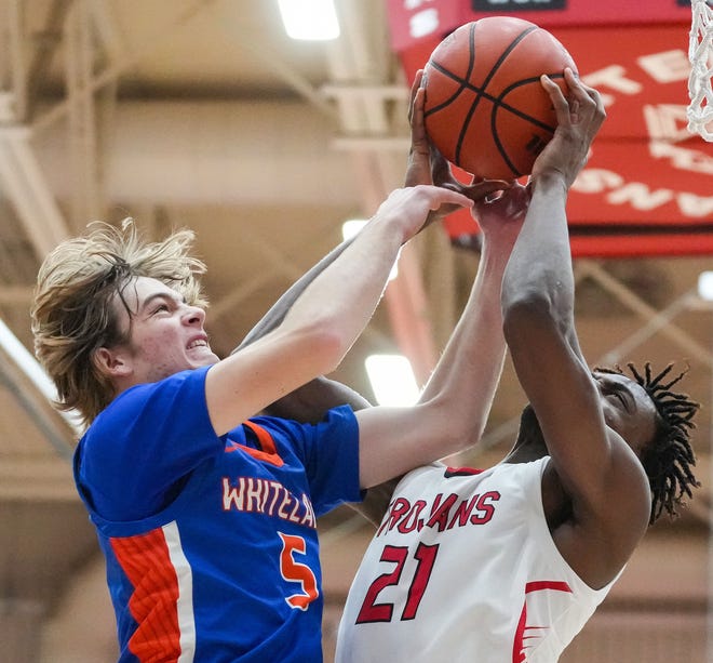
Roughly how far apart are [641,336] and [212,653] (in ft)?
47.1

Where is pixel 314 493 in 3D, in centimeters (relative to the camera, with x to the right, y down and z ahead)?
(-10, 40, 556)

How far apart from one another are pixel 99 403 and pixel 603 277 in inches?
498

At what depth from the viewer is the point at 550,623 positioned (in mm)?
5183

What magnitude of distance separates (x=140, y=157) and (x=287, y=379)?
11.9 meters

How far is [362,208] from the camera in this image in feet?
58.8

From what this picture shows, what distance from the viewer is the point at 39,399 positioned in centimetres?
2117

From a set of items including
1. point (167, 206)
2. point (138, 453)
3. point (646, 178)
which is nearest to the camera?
point (138, 453)

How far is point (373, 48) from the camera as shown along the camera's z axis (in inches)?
572

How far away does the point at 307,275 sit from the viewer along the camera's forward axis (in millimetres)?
5667

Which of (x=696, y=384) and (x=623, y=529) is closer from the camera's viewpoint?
(x=623, y=529)

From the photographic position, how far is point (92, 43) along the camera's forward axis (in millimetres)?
16773

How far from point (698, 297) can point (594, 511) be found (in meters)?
14.4

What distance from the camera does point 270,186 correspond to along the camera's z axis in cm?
1651

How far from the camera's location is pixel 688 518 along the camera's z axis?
79.9 ft

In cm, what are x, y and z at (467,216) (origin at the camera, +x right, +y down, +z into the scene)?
(52, -53, 1037)

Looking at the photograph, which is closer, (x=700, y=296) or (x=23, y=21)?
(x=23, y=21)

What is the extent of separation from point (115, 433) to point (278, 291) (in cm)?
1598

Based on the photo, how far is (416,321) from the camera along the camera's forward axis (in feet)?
56.7

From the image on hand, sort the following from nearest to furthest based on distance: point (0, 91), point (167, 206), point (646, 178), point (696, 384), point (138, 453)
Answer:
point (138, 453) < point (646, 178) < point (0, 91) < point (167, 206) < point (696, 384)

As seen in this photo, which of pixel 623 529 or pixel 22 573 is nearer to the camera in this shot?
pixel 623 529

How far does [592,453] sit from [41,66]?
1229 cm

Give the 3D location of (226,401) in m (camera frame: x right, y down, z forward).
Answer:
(-0.27, 0.15, 4.69)
